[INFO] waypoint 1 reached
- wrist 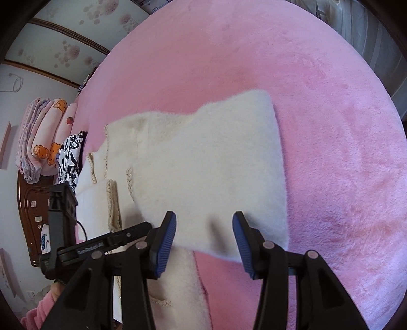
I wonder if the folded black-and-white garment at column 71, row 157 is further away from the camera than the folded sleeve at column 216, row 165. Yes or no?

yes

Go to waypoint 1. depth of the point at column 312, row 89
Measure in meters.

0.144 metres from the camera.

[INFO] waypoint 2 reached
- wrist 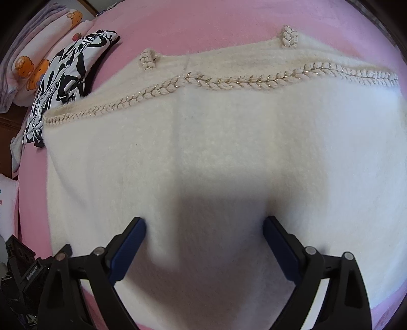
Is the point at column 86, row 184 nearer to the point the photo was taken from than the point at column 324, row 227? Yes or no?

no

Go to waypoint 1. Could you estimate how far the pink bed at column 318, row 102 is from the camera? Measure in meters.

About 0.140 metres from the camera.

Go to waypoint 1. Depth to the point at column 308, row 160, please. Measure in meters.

About 0.146 metres.

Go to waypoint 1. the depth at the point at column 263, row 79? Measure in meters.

I'd say 0.181 metres.

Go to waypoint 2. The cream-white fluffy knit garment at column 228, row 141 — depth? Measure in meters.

It's about 0.119 metres away.

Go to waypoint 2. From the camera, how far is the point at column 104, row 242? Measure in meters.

I'd say 0.137 metres.

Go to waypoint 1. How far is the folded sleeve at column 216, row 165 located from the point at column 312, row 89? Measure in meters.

Close to 0.169 metres.

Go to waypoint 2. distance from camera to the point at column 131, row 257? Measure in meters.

Estimated at 0.086 metres.

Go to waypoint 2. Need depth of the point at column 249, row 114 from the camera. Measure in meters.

Depth: 0.119 metres.

